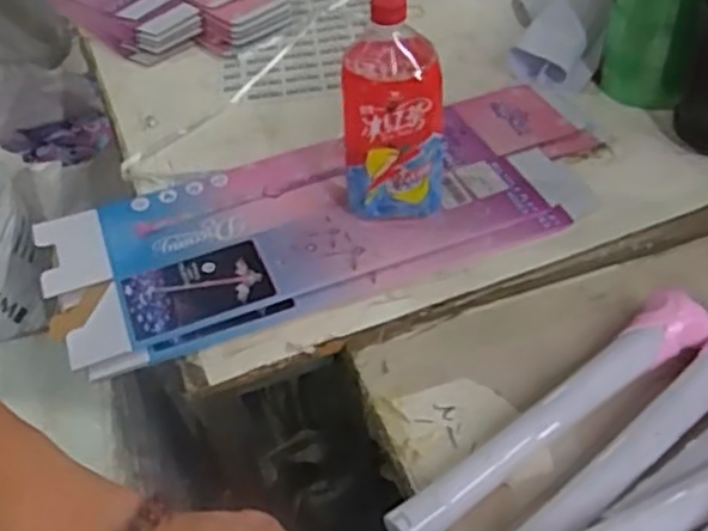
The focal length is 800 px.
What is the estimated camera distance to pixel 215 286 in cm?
74.2

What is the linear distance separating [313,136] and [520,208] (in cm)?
25.2

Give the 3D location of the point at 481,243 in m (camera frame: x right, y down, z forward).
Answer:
(0.119, -0.022, 0.768)

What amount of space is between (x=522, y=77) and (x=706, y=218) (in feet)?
0.973

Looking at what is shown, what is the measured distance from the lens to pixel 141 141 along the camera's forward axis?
3.142 feet

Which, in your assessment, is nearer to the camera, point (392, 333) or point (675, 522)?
point (675, 522)

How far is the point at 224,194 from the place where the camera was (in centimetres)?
83.8

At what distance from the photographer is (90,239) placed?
77.8 centimetres

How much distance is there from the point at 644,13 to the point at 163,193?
558mm

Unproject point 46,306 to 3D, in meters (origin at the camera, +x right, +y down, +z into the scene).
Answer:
(-0.422, 0.056, 1.059)

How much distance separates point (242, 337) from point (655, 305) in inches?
13.77

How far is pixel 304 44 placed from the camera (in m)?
1.087

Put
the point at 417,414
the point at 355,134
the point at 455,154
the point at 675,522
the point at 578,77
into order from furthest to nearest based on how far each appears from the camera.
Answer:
the point at 578,77
the point at 455,154
the point at 355,134
the point at 417,414
the point at 675,522

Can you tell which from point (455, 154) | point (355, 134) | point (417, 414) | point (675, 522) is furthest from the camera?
point (455, 154)

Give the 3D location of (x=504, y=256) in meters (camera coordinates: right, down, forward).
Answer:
(0.138, -0.009, 0.759)

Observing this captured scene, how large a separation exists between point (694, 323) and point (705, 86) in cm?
33.8

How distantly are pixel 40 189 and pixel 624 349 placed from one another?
2.755ft

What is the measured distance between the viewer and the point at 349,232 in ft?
2.556

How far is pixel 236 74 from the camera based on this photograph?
1.046 m

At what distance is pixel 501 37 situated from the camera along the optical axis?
1066 mm

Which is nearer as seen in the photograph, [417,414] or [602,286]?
[417,414]

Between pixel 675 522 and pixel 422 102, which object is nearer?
pixel 675 522

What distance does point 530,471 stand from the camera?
61.2 cm
